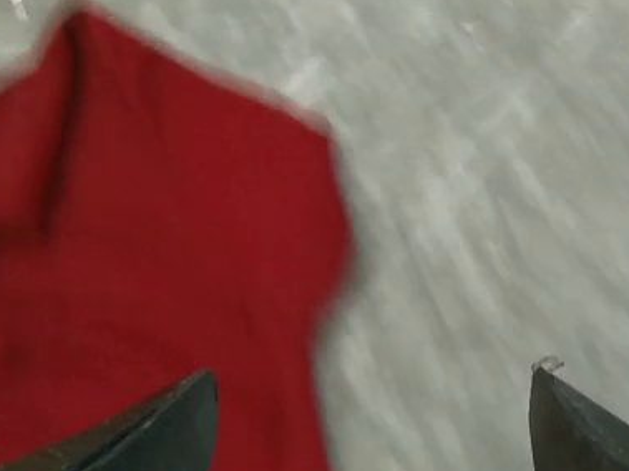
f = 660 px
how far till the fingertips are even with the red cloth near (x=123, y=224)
Approx. 167 millimetres.
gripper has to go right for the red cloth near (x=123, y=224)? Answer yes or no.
No.
